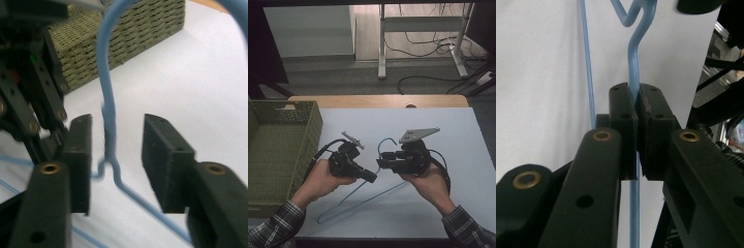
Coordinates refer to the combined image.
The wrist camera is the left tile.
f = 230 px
<question>From where this photo was taken, how far away is the basket at (126, 31)? (in centimeters) Answer in JSON.</question>
<answer>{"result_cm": 35.4}</answer>
<question>How far away from the viewer does the spot at pixel (88, 62) sit? (in centimeters) Answer in JSON.</question>
<answer>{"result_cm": 34.6}</answer>
<question>camera to the spot at pixel (164, 224) distance pls
(in centimeters) Answer in JSON.</question>
<answer>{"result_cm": 22.4}</answer>
